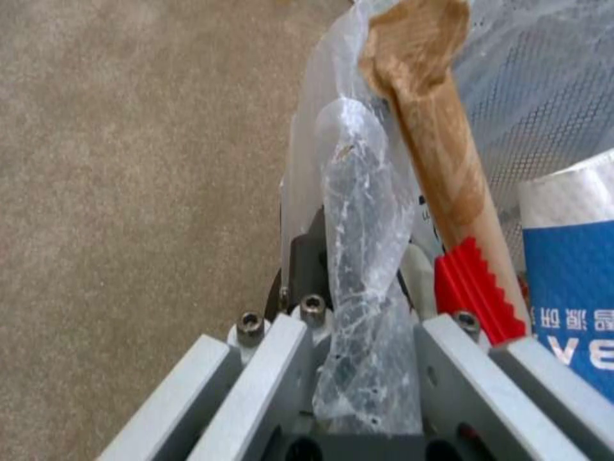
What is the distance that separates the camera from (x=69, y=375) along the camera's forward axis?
31.3 cm

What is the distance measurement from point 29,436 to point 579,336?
0.41 m

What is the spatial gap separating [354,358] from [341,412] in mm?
11

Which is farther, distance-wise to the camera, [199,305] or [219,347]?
[199,305]

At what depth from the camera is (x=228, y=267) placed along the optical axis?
1.285ft

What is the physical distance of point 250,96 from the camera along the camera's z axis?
0.54 metres

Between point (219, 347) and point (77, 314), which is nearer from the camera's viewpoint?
point (219, 347)

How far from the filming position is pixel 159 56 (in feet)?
1.82

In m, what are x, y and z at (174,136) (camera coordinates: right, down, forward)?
(-0.196, -0.106, 0.477)

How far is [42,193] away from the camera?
403 millimetres

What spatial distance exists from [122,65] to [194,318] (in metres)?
0.38

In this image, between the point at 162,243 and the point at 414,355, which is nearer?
the point at 414,355

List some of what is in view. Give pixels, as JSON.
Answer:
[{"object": "stick", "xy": [442, 154]}]

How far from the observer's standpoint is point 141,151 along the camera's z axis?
0.46 m

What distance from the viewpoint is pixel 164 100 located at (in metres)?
0.51

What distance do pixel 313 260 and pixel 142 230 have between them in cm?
35.5

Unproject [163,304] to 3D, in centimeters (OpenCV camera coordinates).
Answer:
(-16.1, 6.3, 35.9)

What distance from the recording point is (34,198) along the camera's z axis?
0.40 m
